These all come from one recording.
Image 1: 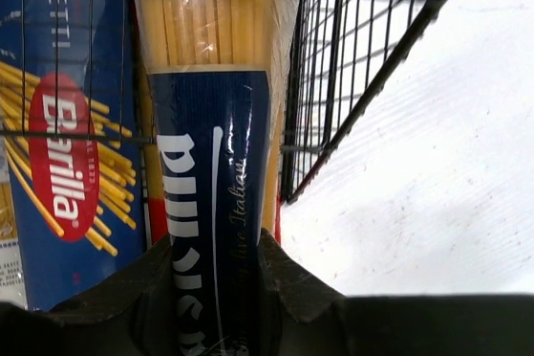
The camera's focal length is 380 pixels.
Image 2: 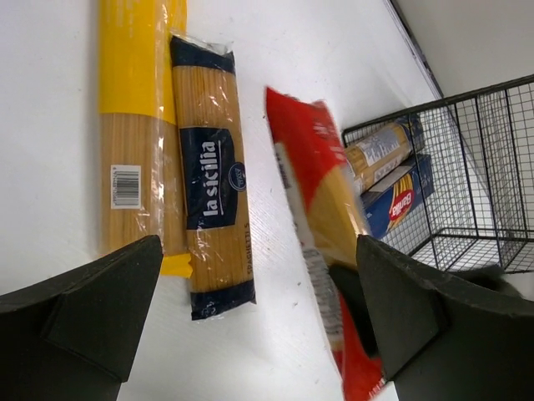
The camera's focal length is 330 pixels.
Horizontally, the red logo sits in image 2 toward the right.
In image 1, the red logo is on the left.
